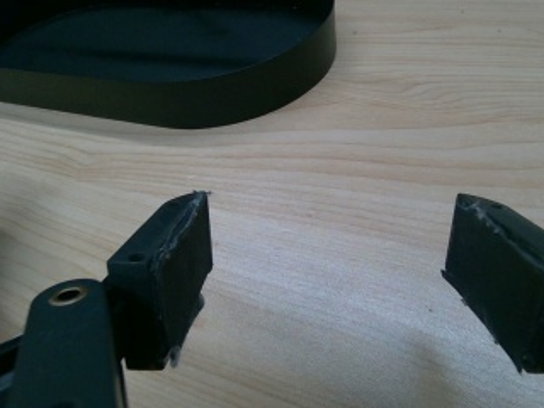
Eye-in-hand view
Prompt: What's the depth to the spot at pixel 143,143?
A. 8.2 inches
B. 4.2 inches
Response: A.

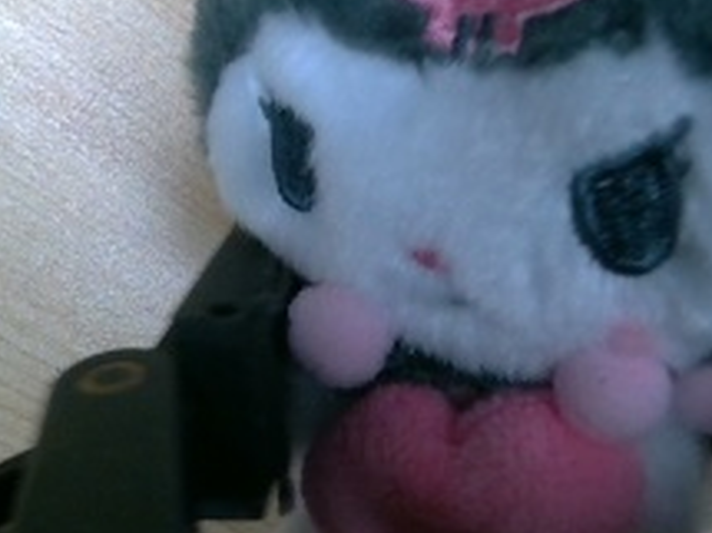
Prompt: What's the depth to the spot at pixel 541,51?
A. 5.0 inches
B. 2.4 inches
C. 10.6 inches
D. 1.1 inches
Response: B.

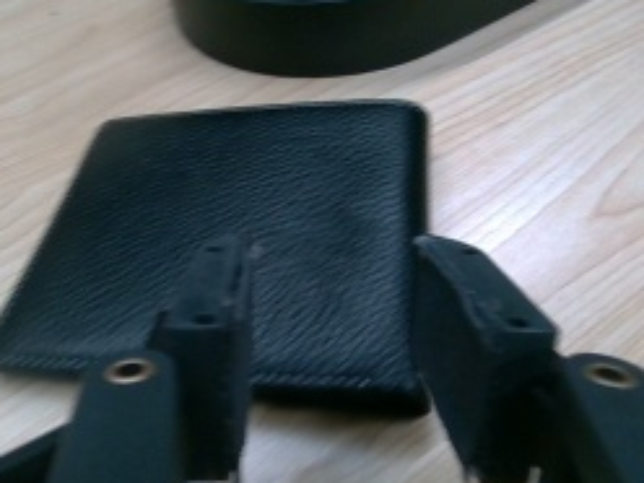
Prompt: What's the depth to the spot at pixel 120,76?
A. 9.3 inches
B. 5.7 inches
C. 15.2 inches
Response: A.

